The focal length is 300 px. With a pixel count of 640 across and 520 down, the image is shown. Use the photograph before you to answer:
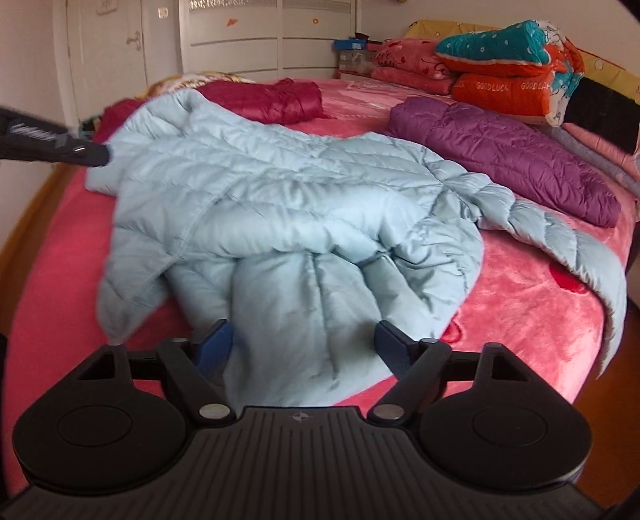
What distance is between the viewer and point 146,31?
5.780 feet

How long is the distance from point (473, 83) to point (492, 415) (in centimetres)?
147.6

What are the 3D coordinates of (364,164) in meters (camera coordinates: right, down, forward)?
(0.071, -0.113, 0.352)

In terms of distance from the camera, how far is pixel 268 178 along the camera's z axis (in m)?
0.206

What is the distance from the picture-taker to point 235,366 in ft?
0.425

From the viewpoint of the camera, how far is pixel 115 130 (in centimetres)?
45.1

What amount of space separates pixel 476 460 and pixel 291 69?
277.4 cm

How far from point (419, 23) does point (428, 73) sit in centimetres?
85.6

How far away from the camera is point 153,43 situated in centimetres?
187.8

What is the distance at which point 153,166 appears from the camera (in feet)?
0.811

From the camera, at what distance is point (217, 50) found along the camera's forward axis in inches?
73.08

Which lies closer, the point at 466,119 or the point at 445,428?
the point at 445,428

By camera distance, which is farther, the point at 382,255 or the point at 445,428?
the point at 382,255

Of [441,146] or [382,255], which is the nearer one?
[382,255]

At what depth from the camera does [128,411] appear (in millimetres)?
50

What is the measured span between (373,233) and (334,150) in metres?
0.235

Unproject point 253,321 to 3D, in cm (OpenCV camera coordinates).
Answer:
(-2.6, 3.2, 14.2)

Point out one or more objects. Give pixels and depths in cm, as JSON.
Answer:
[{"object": "light blue quilted jacket", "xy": [279, 208], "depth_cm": 18.2}, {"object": "purple jacket", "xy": [499, 159], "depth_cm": 40.8}, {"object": "pink bed cover", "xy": [539, 312], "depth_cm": 20.8}]
